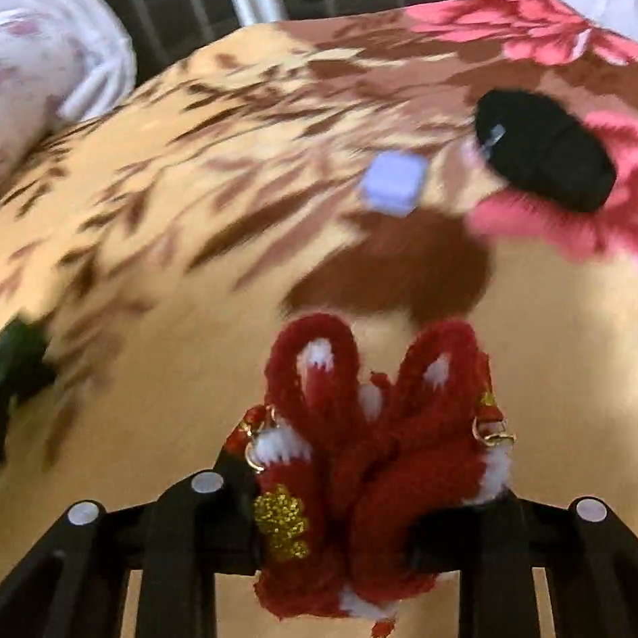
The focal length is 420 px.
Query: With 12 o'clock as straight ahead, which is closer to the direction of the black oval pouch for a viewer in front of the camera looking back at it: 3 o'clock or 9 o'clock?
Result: 9 o'clock
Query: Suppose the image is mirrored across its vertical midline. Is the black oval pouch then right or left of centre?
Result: left
